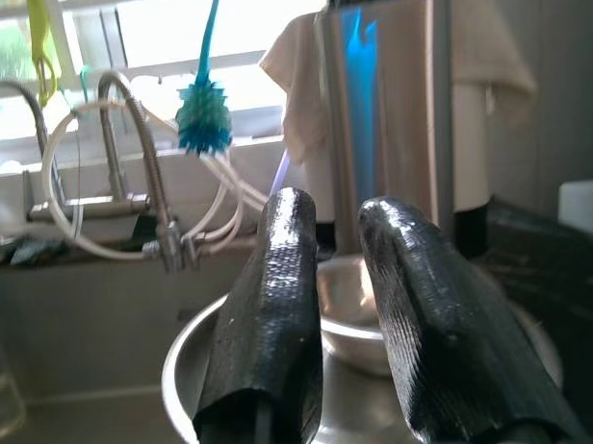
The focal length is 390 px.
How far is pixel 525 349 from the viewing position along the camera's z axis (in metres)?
0.061

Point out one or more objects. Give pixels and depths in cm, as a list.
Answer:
- bowl (348, 315): 26.7 cm

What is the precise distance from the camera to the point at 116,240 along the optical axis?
597 millimetres

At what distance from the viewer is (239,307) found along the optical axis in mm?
61

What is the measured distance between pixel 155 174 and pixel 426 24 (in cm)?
30.7

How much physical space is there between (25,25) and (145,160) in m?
0.335

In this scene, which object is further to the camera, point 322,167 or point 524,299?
point 322,167

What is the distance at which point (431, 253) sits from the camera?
0.222 feet

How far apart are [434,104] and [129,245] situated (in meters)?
0.448

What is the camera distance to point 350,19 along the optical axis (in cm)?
30.6

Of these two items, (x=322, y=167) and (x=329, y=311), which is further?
(x=322, y=167)

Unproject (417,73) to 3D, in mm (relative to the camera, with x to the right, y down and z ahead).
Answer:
(96, -118, 300)

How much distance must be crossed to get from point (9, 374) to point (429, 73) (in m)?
0.684

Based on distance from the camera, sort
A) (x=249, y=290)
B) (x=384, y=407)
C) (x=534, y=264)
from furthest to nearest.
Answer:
(x=534, y=264)
(x=384, y=407)
(x=249, y=290)

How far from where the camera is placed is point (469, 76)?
0.398 meters

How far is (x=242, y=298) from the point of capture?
62 mm

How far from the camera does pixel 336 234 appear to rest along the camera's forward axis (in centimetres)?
37.5

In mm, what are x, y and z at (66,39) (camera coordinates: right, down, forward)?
(-329, -261, 536)
